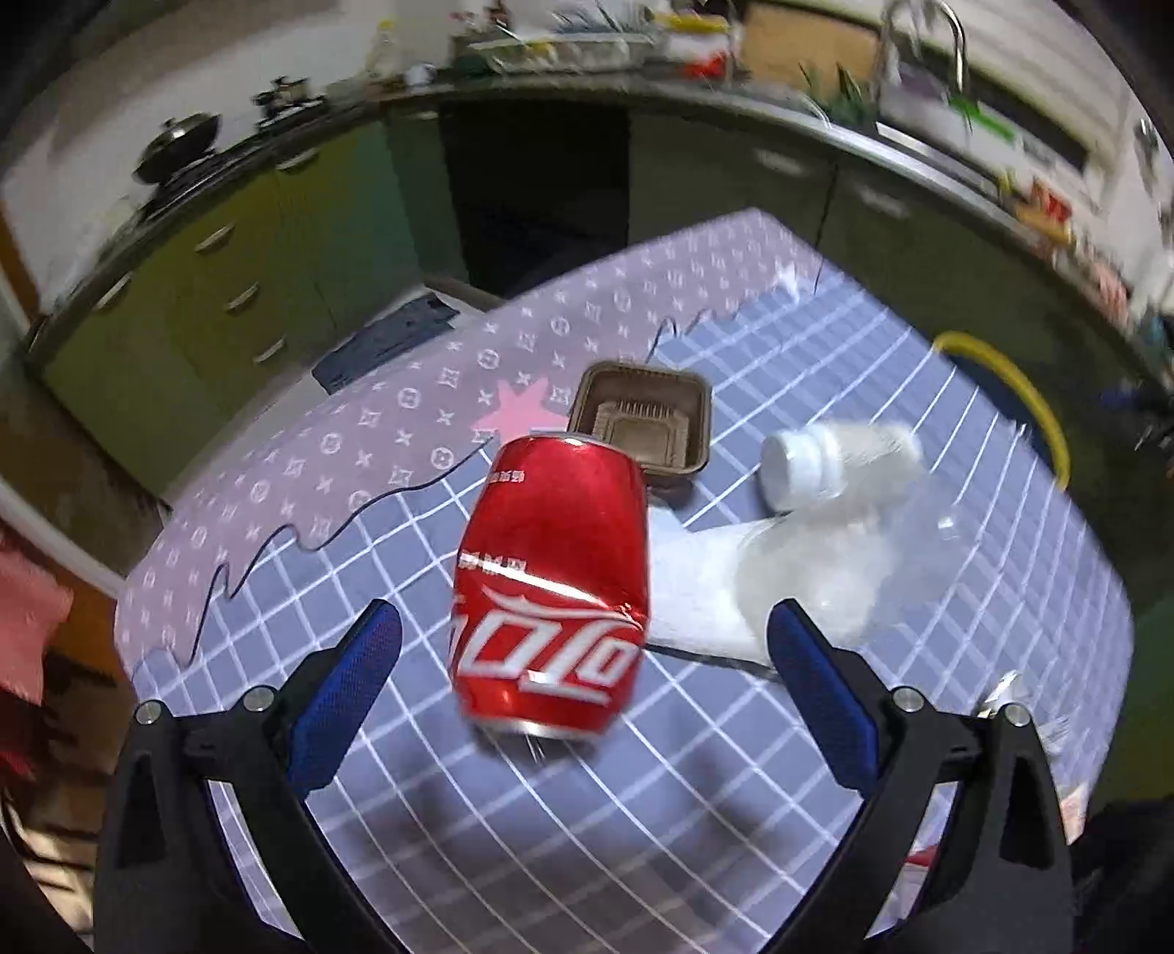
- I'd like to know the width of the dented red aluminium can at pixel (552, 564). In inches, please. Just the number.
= 2.7
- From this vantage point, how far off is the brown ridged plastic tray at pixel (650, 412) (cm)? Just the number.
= 25.3
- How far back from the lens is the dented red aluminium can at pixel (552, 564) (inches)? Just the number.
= 6.0
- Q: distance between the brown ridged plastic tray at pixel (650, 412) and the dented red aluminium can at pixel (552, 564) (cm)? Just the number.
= 13.0
